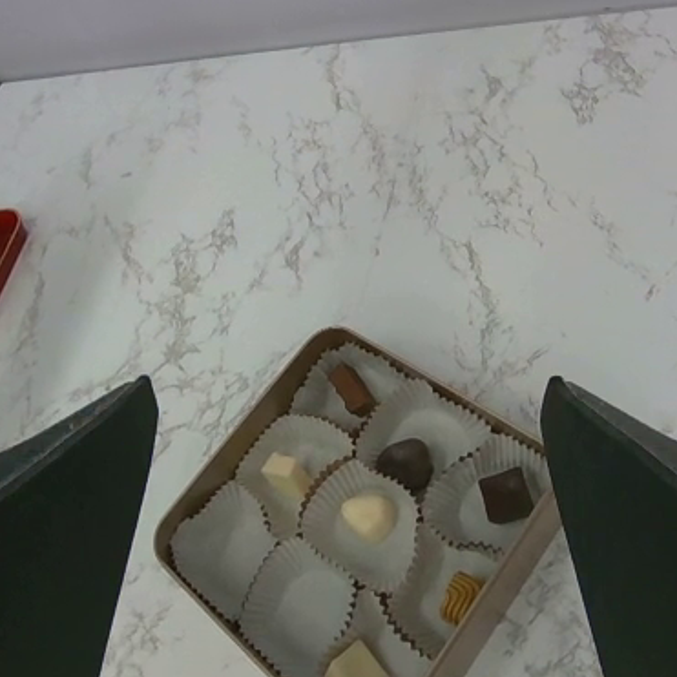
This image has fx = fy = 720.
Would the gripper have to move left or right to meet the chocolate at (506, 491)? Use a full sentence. To line up with the chocolate at (506, 491), the gripper must shift right.
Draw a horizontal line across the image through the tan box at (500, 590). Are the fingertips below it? No.
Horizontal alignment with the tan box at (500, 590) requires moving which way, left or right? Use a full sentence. In this image, the tan box at (500, 590) sits on the gripper's right.
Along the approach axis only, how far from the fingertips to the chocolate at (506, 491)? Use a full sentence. The chocolate at (506, 491) lies ahead of the gripper tips, along the gripper axis, by 10.3 cm.
